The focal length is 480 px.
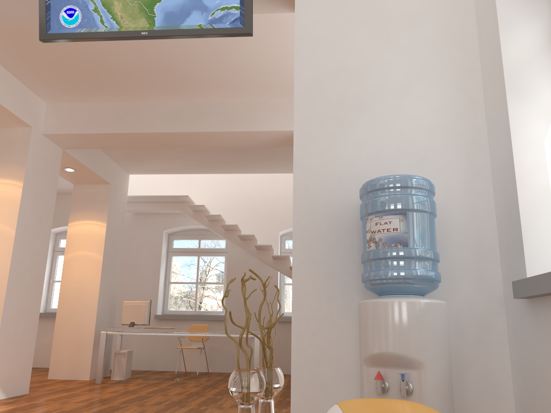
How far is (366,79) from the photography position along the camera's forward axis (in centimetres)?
290

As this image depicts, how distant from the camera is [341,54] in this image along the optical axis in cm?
296

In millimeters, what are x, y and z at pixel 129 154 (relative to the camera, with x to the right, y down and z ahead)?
(-2289, -816, 7503)

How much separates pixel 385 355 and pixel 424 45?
1893 millimetres

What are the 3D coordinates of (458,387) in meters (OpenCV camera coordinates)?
(0.93, 0.92, 2.43)

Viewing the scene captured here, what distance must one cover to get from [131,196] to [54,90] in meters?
3.18

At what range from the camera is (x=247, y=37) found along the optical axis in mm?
4444

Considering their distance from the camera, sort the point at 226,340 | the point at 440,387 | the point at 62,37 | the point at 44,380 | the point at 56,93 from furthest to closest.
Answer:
the point at 226,340, the point at 44,380, the point at 56,93, the point at 62,37, the point at 440,387

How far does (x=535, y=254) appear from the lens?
2.27 meters

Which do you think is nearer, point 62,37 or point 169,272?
point 62,37

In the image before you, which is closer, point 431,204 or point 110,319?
point 431,204

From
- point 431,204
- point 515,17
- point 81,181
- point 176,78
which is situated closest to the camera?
point 431,204

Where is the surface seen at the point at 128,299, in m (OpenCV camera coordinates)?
(-2.82, 1.78, 9.15)

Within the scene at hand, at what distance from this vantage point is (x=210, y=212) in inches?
346

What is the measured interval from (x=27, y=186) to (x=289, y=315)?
17.6ft

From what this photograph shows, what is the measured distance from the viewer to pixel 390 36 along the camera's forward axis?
296 centimetres

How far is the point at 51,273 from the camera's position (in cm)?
974

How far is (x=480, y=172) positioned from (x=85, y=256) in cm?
634

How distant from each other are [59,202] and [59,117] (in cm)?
448

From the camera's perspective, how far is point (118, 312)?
9.10 m

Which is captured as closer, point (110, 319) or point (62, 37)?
point (62, 37)

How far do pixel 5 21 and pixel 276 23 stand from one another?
2.17m

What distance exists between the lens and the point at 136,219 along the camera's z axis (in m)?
9.54
